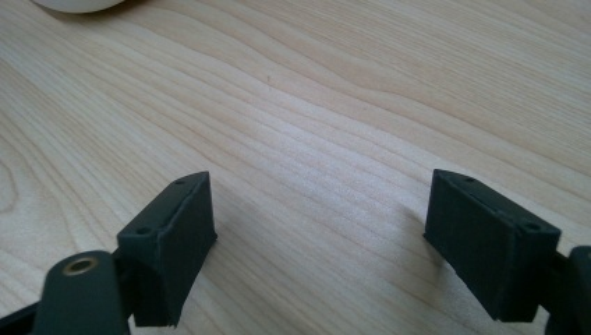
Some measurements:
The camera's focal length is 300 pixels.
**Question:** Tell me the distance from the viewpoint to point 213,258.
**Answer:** ~103 millimeters

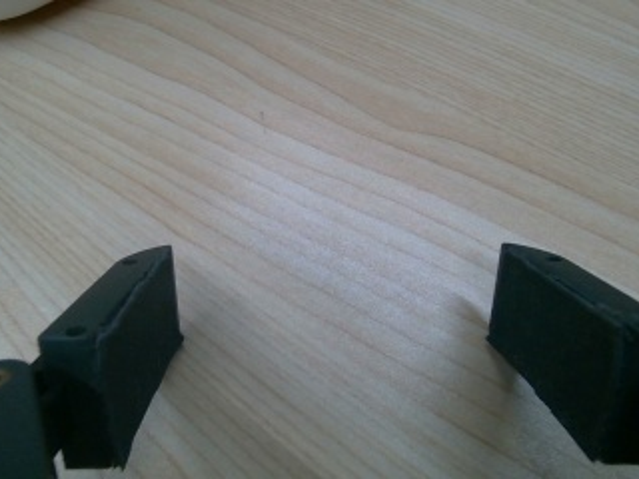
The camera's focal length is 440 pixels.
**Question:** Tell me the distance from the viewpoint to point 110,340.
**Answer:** ~60 millimeters

